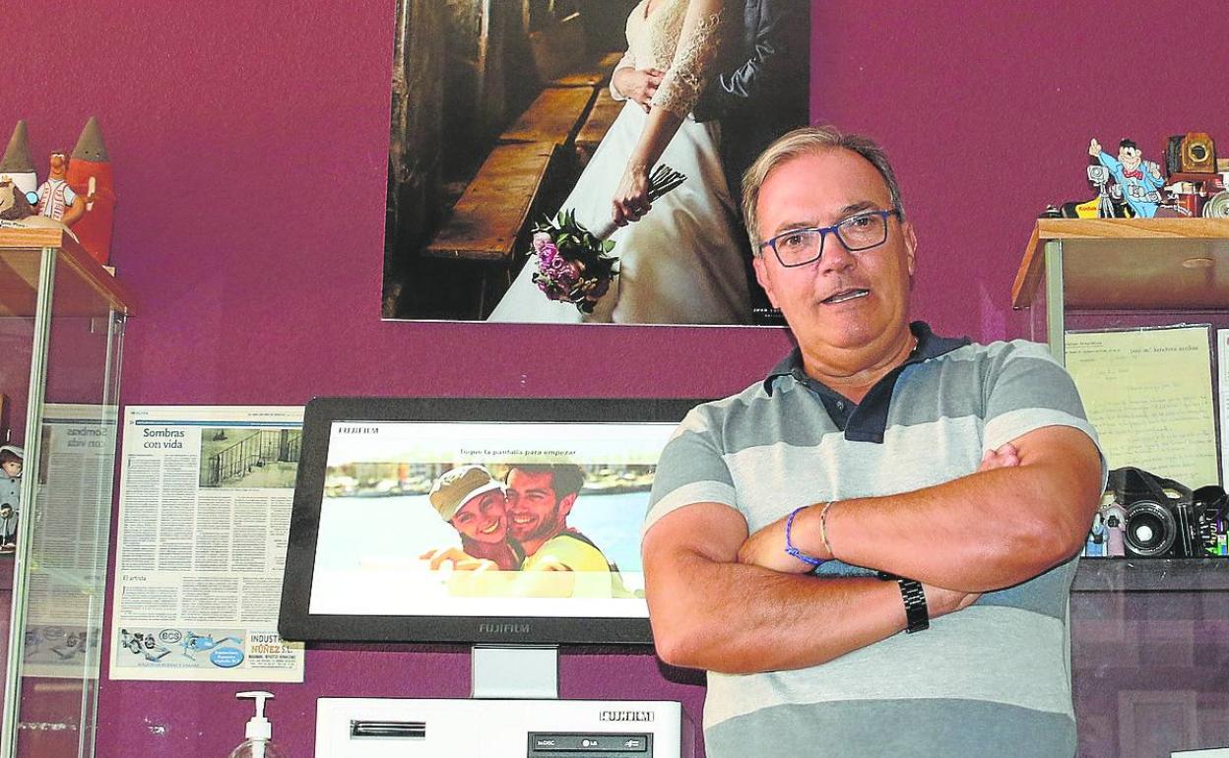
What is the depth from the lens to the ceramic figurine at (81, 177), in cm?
238.9
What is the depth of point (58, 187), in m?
2.303
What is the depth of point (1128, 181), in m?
2.188
